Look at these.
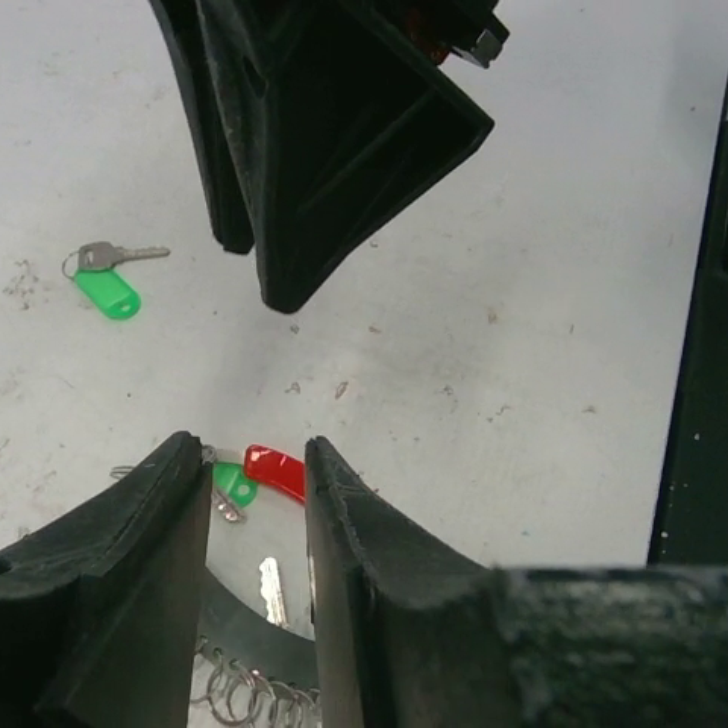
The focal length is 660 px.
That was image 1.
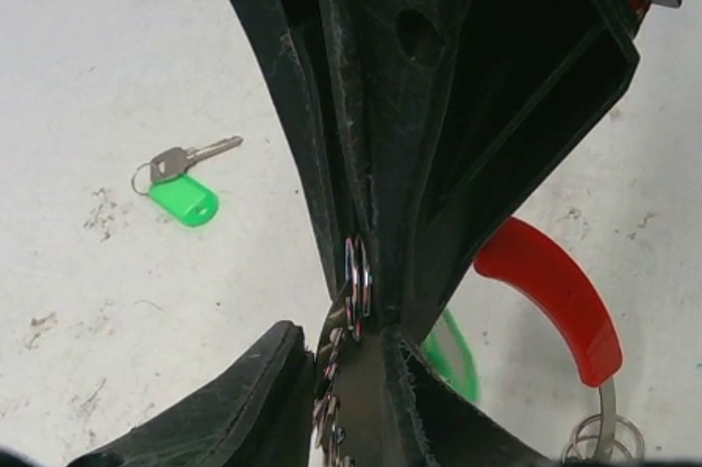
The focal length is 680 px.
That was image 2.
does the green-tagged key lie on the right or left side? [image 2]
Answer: left
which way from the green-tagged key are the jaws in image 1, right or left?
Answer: right
